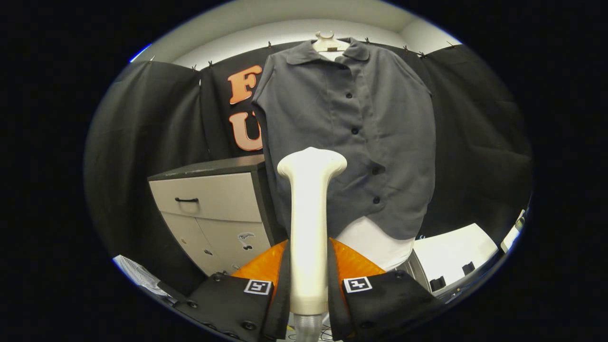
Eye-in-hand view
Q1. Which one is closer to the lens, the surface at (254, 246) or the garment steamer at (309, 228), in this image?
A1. the garment steamer at (309, 228)

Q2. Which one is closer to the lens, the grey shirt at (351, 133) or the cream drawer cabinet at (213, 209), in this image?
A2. the grey shirt

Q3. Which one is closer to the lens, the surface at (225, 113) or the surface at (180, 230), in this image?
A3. the surface at (180, 230)

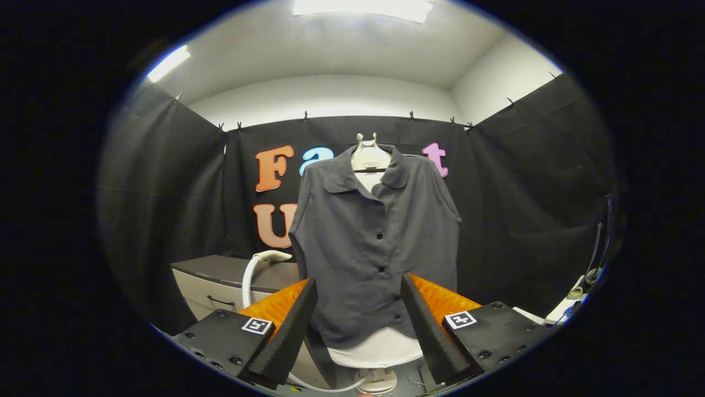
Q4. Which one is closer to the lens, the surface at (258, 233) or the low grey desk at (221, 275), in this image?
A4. the low grey desk at (221, 275)

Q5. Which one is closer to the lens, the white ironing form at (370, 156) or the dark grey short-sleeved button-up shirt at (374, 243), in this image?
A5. the dark grey short-sleeved button-up shirt

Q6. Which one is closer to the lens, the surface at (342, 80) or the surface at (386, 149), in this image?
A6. the surface at (386, 149)

